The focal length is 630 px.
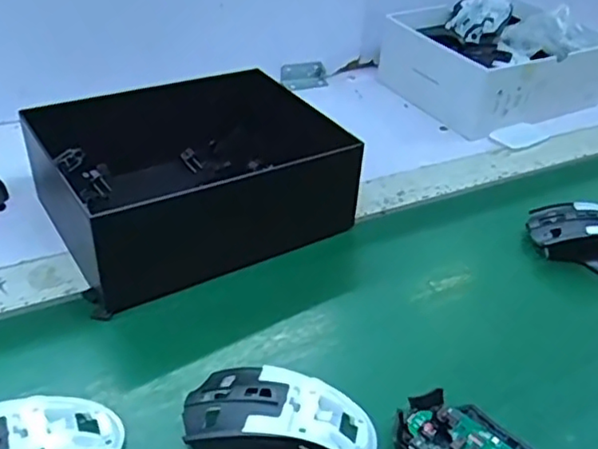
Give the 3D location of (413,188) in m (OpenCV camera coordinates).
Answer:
(0.116, -0.037, 0.636)

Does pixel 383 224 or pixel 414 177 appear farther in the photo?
pixel 414 177

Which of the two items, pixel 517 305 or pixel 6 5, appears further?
pixel 6 5

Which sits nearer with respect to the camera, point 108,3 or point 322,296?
point 322,296

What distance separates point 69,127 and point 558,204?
1.491 feet

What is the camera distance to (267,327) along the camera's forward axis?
46.5cm

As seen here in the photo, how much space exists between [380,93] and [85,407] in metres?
0.572

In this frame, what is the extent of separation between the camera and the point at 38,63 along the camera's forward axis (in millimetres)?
921

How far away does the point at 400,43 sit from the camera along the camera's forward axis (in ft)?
2.604

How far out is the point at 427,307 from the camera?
0.504 m

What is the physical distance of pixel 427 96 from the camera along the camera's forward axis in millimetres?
774

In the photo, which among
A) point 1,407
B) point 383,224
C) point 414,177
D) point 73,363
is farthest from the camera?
point 414,177

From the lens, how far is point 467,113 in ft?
2.398

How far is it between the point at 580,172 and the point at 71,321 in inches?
20.85

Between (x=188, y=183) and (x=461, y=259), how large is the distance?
0.871ft

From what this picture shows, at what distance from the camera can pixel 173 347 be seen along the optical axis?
444mm

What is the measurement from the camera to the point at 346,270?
21.34 inches

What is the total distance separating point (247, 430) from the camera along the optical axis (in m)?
0.359

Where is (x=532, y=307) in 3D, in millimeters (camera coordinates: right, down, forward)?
(193, 68, 512)

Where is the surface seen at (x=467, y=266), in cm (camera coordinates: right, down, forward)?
(14.6, 3.6, 54.1)

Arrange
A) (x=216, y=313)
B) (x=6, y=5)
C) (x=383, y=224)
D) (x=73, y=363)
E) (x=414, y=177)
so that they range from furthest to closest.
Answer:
(x=6, y=5), (x=414, y=177), (x=383, y=224), (x=216, y=313), (x=73, y=363)

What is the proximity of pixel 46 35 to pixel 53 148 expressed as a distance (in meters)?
0.410

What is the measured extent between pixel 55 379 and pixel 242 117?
1.068ft
